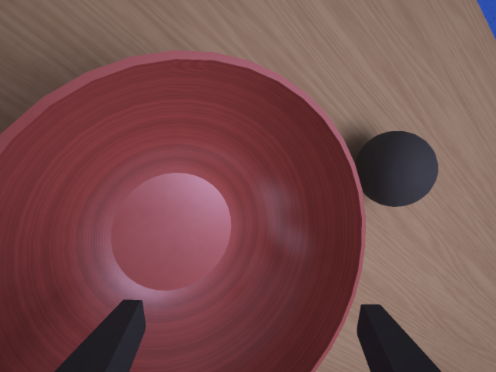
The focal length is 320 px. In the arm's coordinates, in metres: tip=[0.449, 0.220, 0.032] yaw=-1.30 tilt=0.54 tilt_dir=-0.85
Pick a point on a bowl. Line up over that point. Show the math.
Bowl: at (179, 218)
Going straight down, the gripper lands at: (185, 245)
Offset right in the picture ≈ -0.003 m
Offset up in the picture ≈ 0.019 m
Picture right, in the arm's axes = (cos(yaw), sin(yaw)) = (cos(-1.30), sin(-1.30)) = (0.267, -0.964)
Picture up, in the arm's axes = (-sin(yaw), cos(yaw)) = (0.964, 0.267)
Move = offset right * picture right + offset up * picture up = -0.003 * (0.267, -0.964) + 0.019 * (0.964, 0.267) = (0.018, 0.008) m
Goal = tip + move = (0.449, 0.220) + (0.018, 0.008) = (0.467, 0.228) m
Distance to move = sqrt(0.018^2 + 0.008^2) = 0.01970 m
Already lined up (within 0.02 m)? 0.01970 < 0.02, so yes
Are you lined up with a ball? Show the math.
Ball: at (397, 168)
Going straight down, the gripper lands at: (185, 245)
Offset right in the picture ≈ 0.133 m
Offset up in the picture ≈ 0.048 m
Picture right, in the arm's axes = (cos(yaw), sin(yaw)) = (cos(-1.30), sin(-1.30)) = (0.267, -0.964)
Picture up, in the arm's axes = (-sin(yaw), cos(yaw)) = (0.964, 0.267)
Move = offset right * picture right + offset up * picture up = 0.133 * (0.267, -0.964) + 0.048 * (0.964, 0.267) = (0.082, -0.115) m
Goal = tip + move = (0.449, 0.220) + (0.082, -0.115) = (0.531, 0.105) m
Distance to move = sqrt(0.082^2 + (-0.115)^2) = 0.141 m
Lined up (within 0.02 m)? 0.141 >= 0.02, so no
